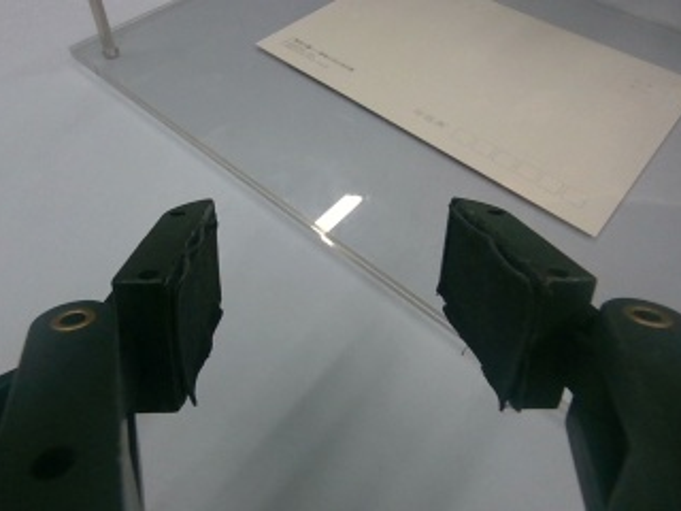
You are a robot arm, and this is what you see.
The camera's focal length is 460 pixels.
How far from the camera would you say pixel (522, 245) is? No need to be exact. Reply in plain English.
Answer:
The scene depth at pixel (522, 245) is 9cm.
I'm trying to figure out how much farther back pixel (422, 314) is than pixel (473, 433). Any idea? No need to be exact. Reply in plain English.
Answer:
The distance from the camera to pixel (422, 314) exceeds that to pixel (473, 433) by 2cm.
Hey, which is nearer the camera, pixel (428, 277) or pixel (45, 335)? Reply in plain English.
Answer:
The nearer to the camera, of pixel (428, 277) and pixel (45, 335), is pixel (45, 335).
